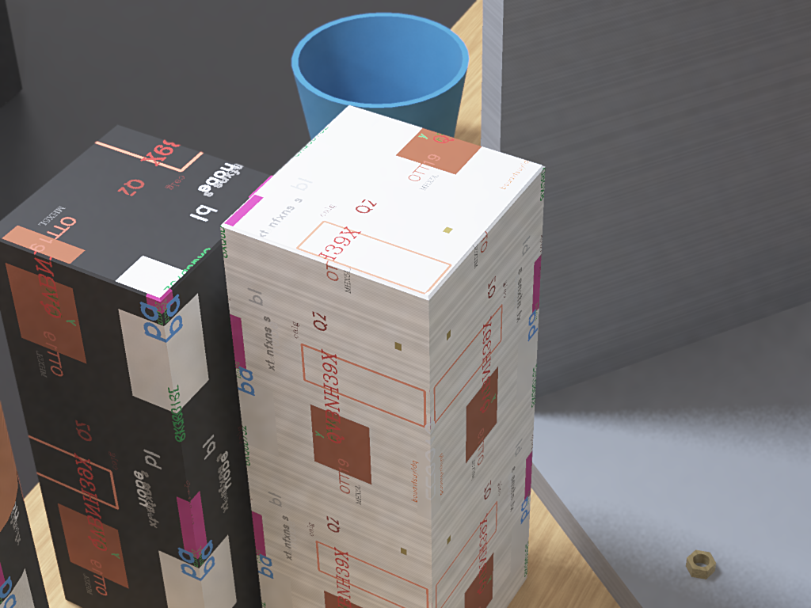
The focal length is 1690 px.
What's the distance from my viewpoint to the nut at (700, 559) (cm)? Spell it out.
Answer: Sixty-four centimetres
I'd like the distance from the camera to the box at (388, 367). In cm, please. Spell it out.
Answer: Fifty-one centimetres
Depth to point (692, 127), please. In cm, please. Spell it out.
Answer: Sixty-six centimetres
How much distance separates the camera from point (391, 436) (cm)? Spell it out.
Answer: Fifty-three centimetres
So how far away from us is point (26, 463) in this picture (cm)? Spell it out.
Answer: One hundred eighty-nine centimetres
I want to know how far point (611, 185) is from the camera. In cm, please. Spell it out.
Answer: Sixty-six centimetres
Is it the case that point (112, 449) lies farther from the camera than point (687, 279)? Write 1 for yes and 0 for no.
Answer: 0
